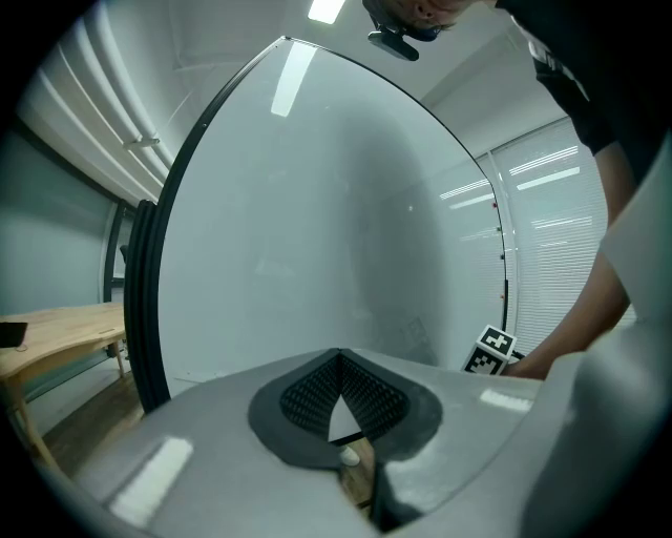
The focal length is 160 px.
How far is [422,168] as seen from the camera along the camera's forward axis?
26.1 cm

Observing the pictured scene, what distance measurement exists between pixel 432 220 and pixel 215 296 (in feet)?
1.11

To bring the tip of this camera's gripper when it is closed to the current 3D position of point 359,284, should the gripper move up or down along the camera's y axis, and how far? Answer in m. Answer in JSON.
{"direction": "up", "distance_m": 0.035}

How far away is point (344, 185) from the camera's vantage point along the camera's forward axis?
18.4 centimetres

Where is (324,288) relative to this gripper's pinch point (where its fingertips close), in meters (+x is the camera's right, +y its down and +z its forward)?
(-0.020, -0.032, 0.063)

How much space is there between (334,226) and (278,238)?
6.4 cm

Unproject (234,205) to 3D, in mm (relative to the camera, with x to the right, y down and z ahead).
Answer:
(-101, -64, 137)

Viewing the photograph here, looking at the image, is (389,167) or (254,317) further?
(389,167)

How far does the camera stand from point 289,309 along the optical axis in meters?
0.16

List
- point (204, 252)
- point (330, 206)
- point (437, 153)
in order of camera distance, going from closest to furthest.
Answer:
1. point (204, 252)
2. point (330, 206)
3. point (437, 153)

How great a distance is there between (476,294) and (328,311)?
1.320 ft

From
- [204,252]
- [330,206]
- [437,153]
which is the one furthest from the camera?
[437,153]

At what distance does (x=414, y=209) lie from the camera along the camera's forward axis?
0.24 metres

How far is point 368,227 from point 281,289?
0.13 m

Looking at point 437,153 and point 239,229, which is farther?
point 437,153

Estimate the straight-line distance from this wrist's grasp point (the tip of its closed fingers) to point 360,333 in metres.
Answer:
0.09

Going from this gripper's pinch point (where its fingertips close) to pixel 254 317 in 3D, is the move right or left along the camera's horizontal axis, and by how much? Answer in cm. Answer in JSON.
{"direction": "left", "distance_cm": 8.9}

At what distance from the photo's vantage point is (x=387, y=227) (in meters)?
0.21

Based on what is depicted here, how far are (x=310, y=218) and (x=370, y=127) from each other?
0.20 m

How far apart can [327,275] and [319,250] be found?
0.03m

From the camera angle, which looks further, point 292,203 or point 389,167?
point 389,167

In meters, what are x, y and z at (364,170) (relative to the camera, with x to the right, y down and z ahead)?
(0.040, -0.137, 0.197)

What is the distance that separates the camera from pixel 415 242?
232mm

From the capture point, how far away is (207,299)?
127mm

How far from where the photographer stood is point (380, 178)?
8.23 inches

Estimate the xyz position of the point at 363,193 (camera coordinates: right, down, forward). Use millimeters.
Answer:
(36, -99, 195)

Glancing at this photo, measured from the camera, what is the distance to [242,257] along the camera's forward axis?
5.56 inches
